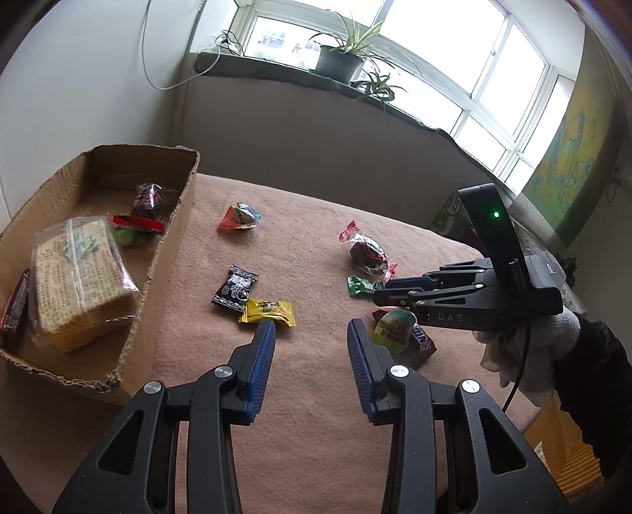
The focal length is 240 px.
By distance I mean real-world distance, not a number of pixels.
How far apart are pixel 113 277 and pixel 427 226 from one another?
1152 mm

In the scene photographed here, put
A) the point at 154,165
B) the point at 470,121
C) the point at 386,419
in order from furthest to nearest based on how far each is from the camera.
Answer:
1. the point at 470,121
2. the point at 154,165
3. the point at 386,419

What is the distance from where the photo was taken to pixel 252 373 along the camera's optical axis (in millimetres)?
79

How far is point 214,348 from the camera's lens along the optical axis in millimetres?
162

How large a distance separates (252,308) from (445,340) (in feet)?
0.74

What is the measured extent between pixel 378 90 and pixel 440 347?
632 mm

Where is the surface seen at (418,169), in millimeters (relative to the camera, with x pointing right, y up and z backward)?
(406, 355, -817)

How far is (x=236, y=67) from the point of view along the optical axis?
1.644 ft

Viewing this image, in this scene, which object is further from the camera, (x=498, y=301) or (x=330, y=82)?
(x=330, y=82)

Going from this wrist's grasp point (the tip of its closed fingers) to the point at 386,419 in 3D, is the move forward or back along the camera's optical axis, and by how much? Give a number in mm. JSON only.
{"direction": "back", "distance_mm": 65}

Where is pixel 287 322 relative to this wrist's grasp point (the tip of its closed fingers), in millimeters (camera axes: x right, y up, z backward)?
(-20, -14, -65)

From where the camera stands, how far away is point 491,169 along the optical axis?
1.69 metres

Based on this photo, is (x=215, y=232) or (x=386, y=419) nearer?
(x=386, y=419)

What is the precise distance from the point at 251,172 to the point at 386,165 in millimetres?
470

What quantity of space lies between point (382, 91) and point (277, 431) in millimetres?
728

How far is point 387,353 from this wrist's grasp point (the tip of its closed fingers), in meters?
0.05

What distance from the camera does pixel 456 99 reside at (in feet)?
4.00

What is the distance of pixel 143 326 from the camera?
107 mm

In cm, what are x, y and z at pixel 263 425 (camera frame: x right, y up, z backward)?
(-3.2, -10.8, -13.5)

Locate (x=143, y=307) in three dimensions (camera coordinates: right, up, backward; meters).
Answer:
(-0.087, -0.023, -0.103)

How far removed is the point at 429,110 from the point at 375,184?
1.09m

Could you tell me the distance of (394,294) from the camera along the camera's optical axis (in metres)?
0.22

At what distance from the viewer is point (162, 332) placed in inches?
6.05

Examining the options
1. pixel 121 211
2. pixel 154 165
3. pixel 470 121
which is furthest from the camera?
pixel 470 121

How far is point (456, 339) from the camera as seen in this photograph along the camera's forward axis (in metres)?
0.26

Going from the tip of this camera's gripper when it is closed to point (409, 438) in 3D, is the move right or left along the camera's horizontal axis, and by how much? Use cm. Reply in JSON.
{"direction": "right", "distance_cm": 2.6}
